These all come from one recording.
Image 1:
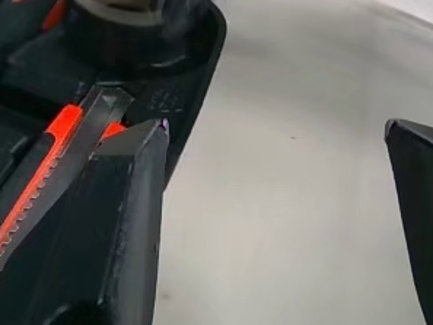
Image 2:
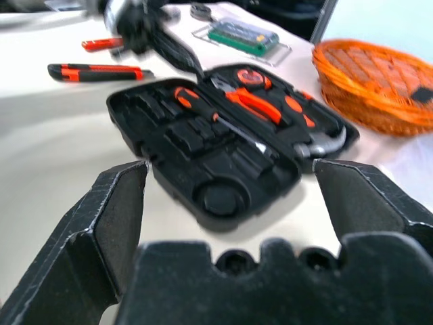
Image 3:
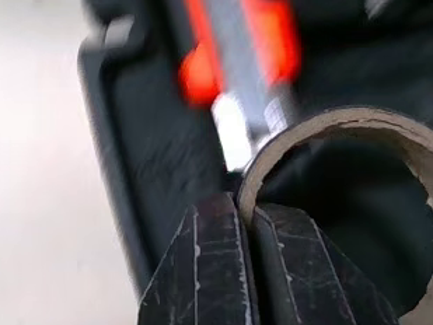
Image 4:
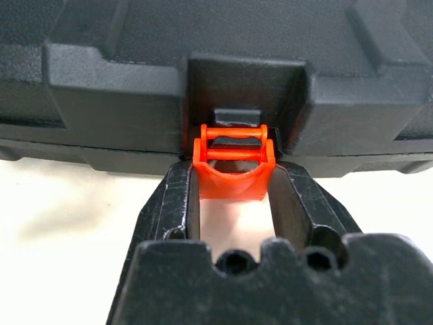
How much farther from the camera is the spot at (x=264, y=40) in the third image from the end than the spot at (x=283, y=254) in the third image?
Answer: 504 millimeters
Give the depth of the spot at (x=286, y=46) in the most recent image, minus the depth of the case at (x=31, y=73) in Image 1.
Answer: -161 millimeters
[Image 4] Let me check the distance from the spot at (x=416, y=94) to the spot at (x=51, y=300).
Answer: 140 millimeters
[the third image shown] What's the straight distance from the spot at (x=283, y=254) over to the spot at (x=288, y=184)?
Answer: 55 millimeters
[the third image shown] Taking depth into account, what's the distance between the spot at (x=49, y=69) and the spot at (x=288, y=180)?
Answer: 77 millimeters
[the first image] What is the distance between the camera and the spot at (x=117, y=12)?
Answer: 242 millimeters
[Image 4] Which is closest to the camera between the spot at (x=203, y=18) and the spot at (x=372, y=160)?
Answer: the spot at (x=203, y=18)
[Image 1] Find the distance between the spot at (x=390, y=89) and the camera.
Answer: 297 millimeters
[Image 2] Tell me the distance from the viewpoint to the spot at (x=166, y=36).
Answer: 325 millimeters
